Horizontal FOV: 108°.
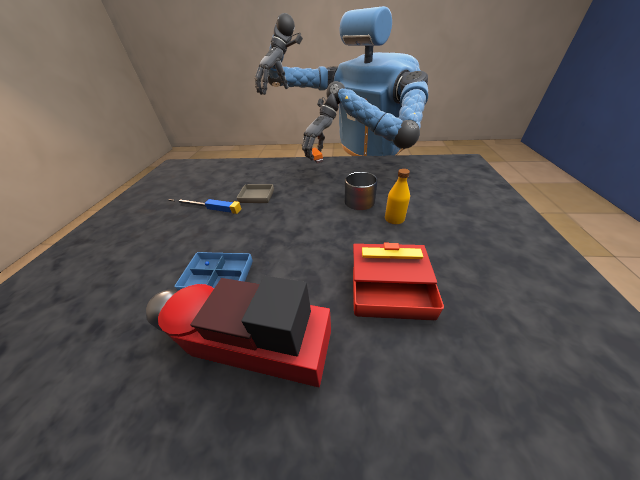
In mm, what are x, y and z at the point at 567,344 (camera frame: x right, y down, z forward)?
(482, 203, 454)

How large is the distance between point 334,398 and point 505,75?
3790 millimetres

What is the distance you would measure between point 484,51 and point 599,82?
1.069 meters

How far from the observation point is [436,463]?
1.125ft

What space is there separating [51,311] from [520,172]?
3498 mm

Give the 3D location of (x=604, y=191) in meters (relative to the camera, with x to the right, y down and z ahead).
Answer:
(2.513, -0.428, 2.061)

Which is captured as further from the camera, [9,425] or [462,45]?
[462,45]

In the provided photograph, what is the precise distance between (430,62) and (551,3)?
43.74 inches

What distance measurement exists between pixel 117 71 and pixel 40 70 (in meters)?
0.829

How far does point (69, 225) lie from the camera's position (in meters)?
2.212

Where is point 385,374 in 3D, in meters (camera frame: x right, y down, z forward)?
(0.122, 0.250, 0.433)

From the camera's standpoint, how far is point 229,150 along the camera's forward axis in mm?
3397

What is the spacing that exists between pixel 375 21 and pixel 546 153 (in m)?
2.965

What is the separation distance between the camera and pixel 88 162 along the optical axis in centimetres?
239.1

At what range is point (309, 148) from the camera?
874 millimetres

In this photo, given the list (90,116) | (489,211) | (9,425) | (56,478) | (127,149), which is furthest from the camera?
(127,149)

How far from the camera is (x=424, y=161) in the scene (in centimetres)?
106.8

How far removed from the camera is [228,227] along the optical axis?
786 mm

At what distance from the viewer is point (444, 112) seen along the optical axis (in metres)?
2.991

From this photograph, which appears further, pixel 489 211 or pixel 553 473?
pixel 489 211

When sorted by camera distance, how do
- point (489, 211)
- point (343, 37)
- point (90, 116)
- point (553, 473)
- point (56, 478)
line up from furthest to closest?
point (90, 116) → point (343, 37) → point (489, 211) → point (56, 478) → point (553, 473)

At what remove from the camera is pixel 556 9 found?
2.307 meters

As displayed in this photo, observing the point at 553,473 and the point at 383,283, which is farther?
the point at 383,283
